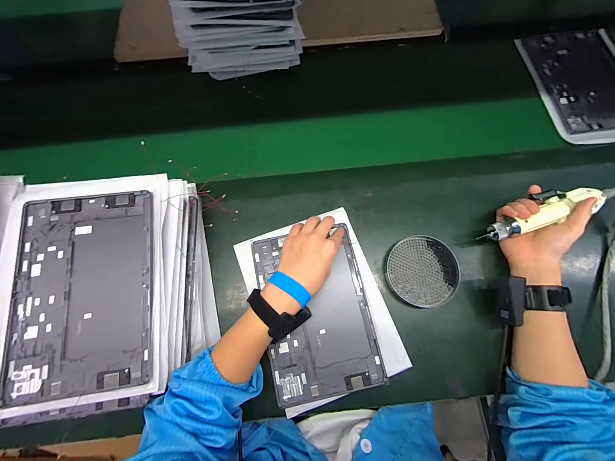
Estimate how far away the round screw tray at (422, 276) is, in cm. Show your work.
Edge pixels: (385, 271), (459, 271)
True span ~ 12.3 cm
Span in the image = 459 - 385 = 74 px
Focal length ~ 270 px
Distance from the camera = focal length * true span / span in the image = 270 * 12.3 / 74 = 44.9 cm
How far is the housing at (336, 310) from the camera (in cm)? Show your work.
Edge pixels: (285, 234), (322, 399)
True span ~ 27.0 cm
Span in the image = sqrt((322 - 285)**2 + (399 - 234)**2) = 169 px
Distance from the camera = focal length * true span / span in the image = 270 * 27.0 / 169 = 43.1 cm
